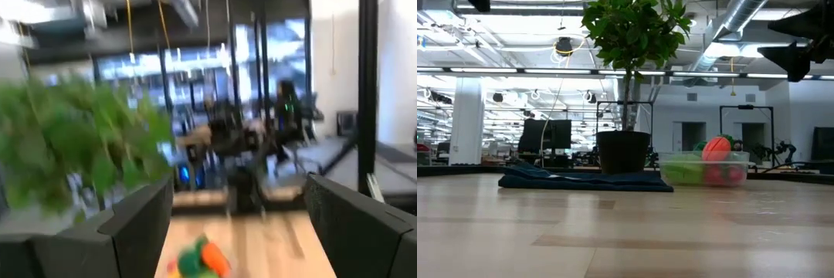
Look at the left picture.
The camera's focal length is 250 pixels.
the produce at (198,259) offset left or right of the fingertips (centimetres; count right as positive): -4.0
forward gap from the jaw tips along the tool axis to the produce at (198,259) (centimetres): 29.3
